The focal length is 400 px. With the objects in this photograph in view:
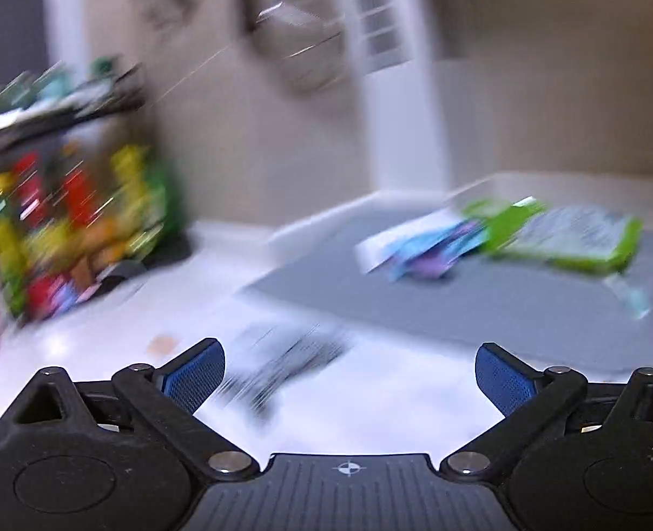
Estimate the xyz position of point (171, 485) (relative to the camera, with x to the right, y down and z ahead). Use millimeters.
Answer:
(-23, 33, 51)

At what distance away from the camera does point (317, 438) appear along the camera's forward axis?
0.802 ft

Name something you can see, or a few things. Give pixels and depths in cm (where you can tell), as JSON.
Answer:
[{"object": "green wrapper", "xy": [565, 239]}, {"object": "blue wrapper", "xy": [424, 246]}, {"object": "black-and-white wrapper", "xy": [289, 355], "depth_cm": 35.3}]

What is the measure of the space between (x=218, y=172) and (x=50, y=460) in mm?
592

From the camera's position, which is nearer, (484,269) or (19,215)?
(484,269)

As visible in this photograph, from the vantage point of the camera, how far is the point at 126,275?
2.320 feet

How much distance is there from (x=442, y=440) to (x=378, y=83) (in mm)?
528

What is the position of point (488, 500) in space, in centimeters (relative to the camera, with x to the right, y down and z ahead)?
(2.2, 3.3, 4.7)

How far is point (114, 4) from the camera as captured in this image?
0.703 m

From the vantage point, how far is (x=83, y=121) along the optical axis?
659mm

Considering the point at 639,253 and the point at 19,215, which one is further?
the point at 19,215

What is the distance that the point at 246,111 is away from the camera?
50.1 centimetres

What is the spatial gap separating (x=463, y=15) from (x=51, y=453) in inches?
27.96

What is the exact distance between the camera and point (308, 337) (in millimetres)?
374

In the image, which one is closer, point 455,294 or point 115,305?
point 455,294

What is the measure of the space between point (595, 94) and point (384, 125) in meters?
0.334

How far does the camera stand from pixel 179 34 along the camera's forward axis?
0.549 m

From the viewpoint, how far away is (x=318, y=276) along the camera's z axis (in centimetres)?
49.9
